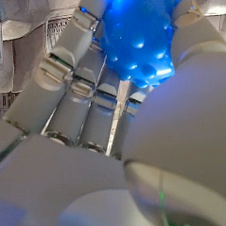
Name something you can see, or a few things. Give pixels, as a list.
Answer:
- stress ball (140, 40)

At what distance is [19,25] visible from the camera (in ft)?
2.065

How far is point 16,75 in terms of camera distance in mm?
687

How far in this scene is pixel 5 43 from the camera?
0.659 meters

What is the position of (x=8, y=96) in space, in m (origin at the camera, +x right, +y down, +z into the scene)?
(-0.357, -0.052, 0.717)

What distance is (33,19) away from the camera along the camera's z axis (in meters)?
0.606

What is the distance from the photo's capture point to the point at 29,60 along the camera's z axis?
650mm

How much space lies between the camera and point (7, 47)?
66.6 cm

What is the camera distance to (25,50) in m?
0.656

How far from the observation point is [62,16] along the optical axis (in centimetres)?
58.2
